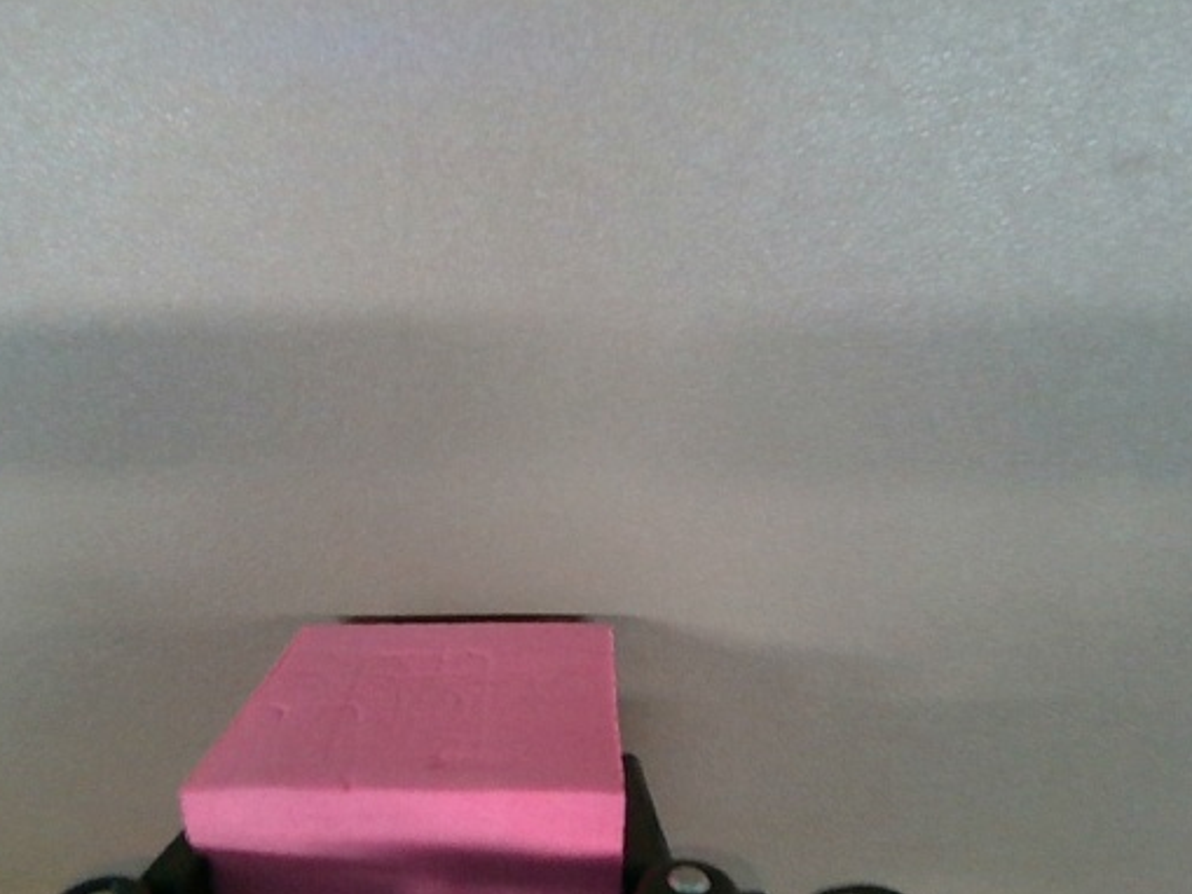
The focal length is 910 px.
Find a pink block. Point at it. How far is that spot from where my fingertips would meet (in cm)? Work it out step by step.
Where the fingertips would meet: at (435, 792), depth ≈ 16.4 cm
Pink block: at (403, 815), depth ≈ 11.2 cm
Forward = object depth − fingertip depth = 11.2 − 16.4 = -5.2 cm
Right of the fingertips ≈ 0.0 cm
Down from the fingertips ≈ -1.6 cm
Straight-line distance = √(forward² + right² + down²) = √((-5.2)² + 0.0² + (-1.6)²) = 5.4 cm
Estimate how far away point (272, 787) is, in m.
0.114
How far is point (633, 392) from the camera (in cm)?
17.0
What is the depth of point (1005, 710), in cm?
17.7
